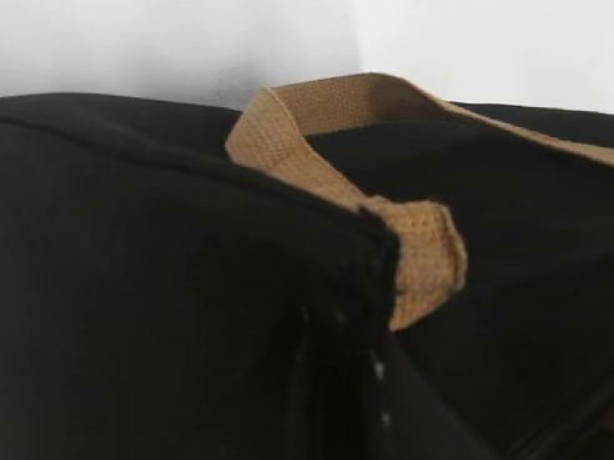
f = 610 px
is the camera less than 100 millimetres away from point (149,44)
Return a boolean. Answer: False
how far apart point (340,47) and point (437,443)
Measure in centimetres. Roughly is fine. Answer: 22 centimetres
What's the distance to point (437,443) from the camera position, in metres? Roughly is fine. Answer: 0.07 metres
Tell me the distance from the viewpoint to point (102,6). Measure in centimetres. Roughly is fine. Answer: 21 centimetres
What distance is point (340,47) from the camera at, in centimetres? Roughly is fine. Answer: 27 centimetres
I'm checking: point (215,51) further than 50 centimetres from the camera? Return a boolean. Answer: False
